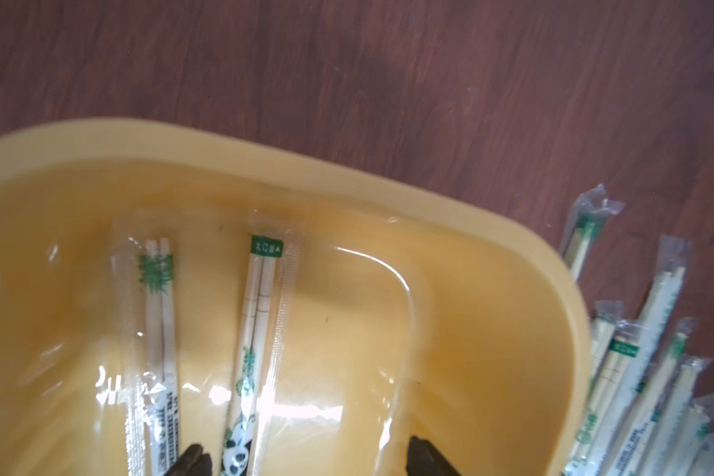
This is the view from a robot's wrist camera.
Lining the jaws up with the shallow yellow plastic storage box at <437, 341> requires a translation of 55 mm to the right and 1 mm up.
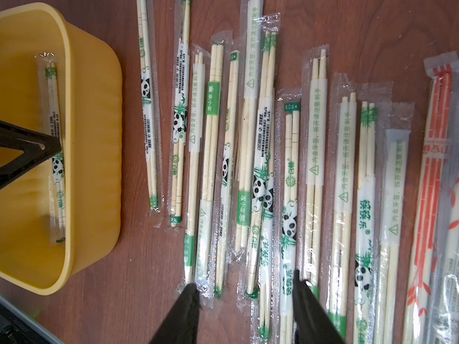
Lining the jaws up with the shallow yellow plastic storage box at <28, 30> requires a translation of 227 mm to the left and 85 mm up.
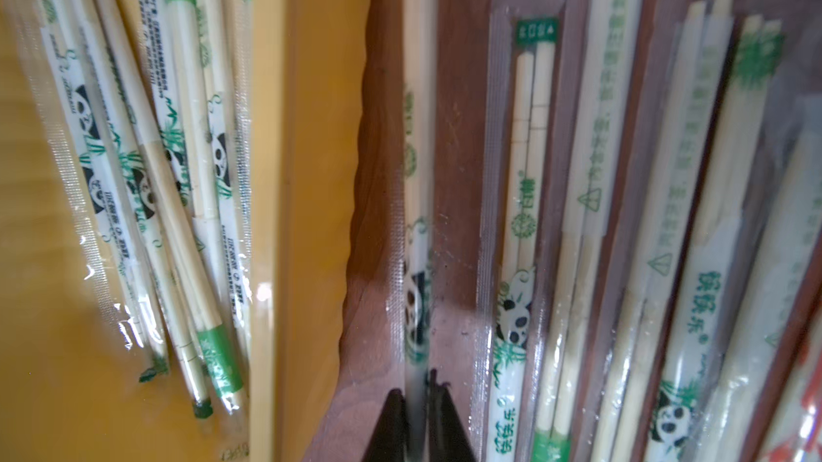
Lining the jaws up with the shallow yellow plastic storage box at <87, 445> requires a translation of 136 mm to the left and 45 mm down.
